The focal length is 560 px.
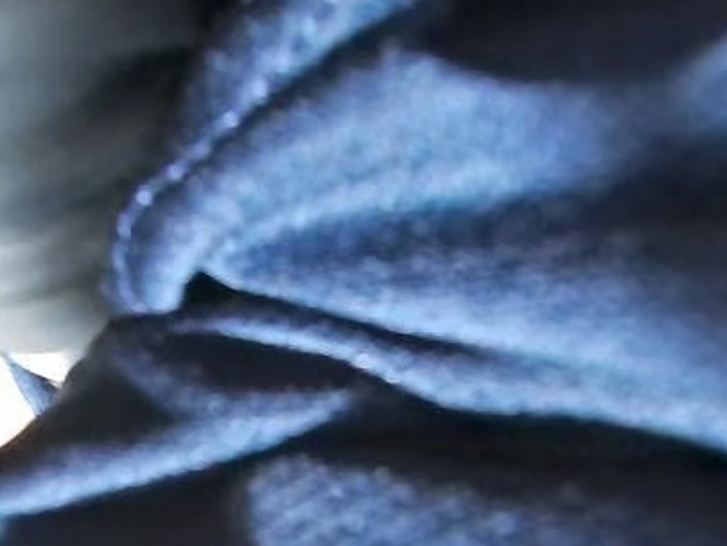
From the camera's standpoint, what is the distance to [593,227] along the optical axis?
55 mm

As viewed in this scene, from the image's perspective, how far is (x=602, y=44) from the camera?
5.5 centimetres

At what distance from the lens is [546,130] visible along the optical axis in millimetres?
54

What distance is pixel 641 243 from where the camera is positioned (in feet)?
0.17

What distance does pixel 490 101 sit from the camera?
5.4 cm

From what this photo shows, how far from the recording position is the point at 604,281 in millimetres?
52

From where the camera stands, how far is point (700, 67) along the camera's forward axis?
0.05 meters

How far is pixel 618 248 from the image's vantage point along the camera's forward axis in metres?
0.05

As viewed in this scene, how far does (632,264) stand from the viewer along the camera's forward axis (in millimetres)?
52
